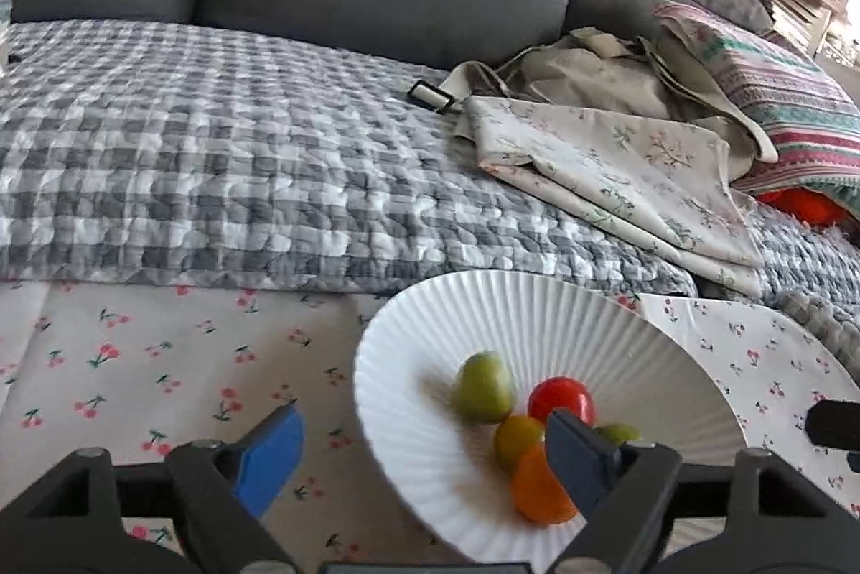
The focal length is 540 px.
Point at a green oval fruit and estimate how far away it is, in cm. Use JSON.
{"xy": [485, 390], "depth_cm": 25.7}
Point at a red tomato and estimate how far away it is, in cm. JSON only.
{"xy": [553, 393], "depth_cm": 26.0}
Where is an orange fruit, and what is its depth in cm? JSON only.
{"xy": [540, 497], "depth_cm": 20.5}
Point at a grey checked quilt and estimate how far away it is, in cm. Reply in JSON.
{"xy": [153, 153], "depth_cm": 30.6}
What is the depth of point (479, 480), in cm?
22.9
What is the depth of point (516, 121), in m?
0.524
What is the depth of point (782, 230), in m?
0.547
